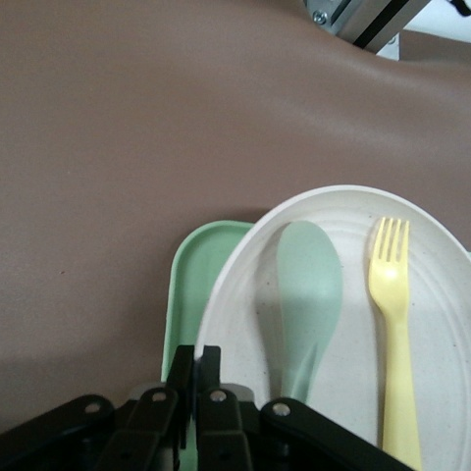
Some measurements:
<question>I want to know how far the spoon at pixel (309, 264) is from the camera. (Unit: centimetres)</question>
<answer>17.9 centimetres.</answer>
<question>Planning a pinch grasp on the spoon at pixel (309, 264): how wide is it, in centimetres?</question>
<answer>2.9 centimetres.</answer>
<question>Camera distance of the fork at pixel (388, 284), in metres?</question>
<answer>0.194 metres.</answer>
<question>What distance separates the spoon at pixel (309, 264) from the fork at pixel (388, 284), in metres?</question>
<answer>0.048 metres.</answer>
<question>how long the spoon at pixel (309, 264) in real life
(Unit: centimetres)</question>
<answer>7.2 centimetres.</answer>
